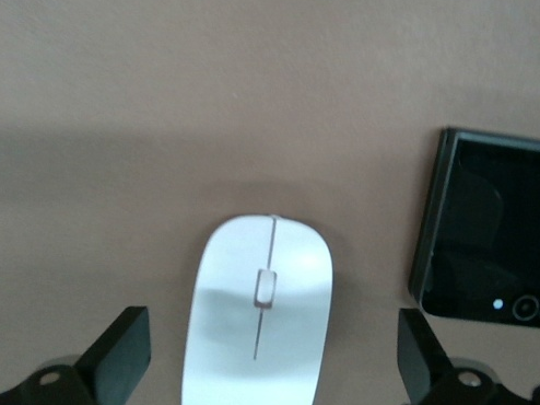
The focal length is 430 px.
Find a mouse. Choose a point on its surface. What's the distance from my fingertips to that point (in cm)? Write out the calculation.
Where the fingertips would meet: pixel (274, 337), depth ≈ 16.4 cm
Mouse: pixel (261, 292), depth ≈ 17.0 cm
Forward = object depth - fingertip depth = 17.0 - 16.4 = 0.6 cm
Right of the fingertips ≈ -0.5 cm
Down from the fingertips ≈ -1.6 cm
Distance = sqrt(forward^2 + right^2 + down^2) = sqrt(0.6^2 + (-0.5)^2 + (-1.6)^2) = 1.8 cm
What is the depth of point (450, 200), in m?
0.175
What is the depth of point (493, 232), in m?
0.178
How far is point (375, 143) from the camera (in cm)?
18.4
